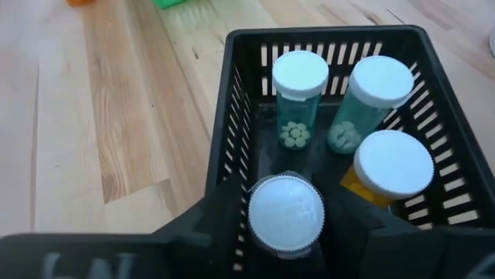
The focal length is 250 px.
Operator: Is the ribbed white cap @ column 382, row 78 within a radius of 4.1 cm around the gripper fingertips?
Robot: No.
